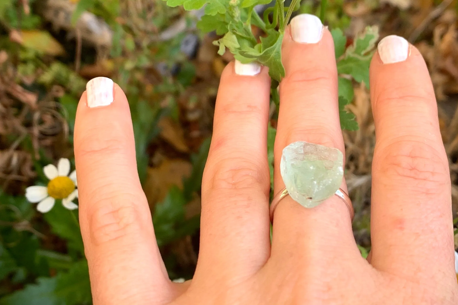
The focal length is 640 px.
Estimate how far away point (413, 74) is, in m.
0.20
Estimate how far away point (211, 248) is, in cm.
18.4
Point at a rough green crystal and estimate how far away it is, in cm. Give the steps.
Position in the image: (311, 171)
Edges: (293, 144), (328, 198)
Size in the image = sqrt((328 - 293)^2 + (198 - 144)^2) = 64 px
Real size ≈ 1.8 cm
Distance from the camera = focal length * real size / size in the image = 640 * 1.8 / 64 = 18.0 cm
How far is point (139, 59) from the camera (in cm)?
38.9
